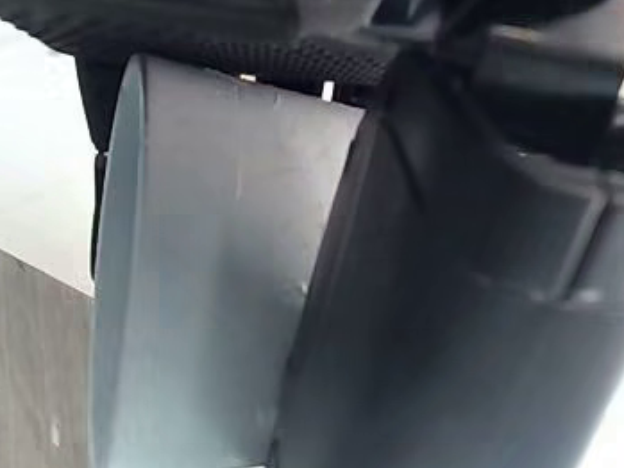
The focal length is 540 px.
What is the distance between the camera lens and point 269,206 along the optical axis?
0.318ft

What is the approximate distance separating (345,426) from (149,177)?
0.052m

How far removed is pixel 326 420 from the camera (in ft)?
0.236

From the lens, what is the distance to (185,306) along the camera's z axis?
3.68 inches

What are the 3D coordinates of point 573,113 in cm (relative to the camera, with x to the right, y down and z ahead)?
(2.7, -1.3, 5.7)

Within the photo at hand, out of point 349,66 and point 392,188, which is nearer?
point 392,188

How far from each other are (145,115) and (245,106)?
1.8 cm

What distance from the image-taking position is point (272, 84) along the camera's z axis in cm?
10.6

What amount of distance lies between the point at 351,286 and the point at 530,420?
0.97 inches

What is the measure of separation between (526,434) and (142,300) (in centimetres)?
6.2

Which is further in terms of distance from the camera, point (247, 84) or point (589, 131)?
point (247, 84)

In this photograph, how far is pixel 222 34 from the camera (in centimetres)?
6.0

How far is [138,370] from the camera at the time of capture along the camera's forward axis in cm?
9.4

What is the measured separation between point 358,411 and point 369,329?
1.1 cm

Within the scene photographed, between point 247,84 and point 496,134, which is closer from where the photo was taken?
point 496,134

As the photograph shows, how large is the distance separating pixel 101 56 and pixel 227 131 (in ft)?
0.103

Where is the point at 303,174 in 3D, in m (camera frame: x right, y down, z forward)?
(-0.002, -0.011, 0.100)

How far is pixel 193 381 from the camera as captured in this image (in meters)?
0.096

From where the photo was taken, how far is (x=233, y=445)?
99mm

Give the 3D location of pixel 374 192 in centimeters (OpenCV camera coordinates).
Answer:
(0.7, -0.5, 6.2)

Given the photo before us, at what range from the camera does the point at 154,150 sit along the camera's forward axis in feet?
0.302
